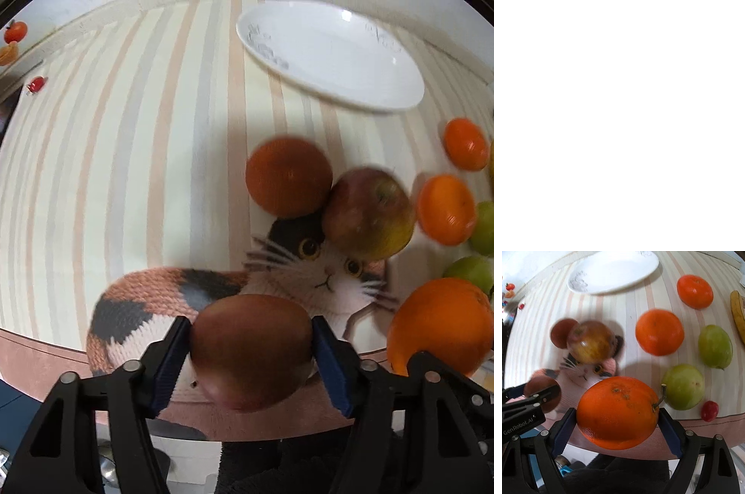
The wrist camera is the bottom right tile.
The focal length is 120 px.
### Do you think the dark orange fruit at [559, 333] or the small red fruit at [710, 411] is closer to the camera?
The small red fruit.

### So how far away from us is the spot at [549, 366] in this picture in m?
0.187m.

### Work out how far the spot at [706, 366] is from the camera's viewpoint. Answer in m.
0.126m.

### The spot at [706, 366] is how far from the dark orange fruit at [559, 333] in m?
0.201m.

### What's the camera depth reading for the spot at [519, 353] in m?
0.228m.

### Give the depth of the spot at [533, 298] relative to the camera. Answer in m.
0.242m.

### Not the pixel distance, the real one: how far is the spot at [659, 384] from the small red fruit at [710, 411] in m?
0.078m.

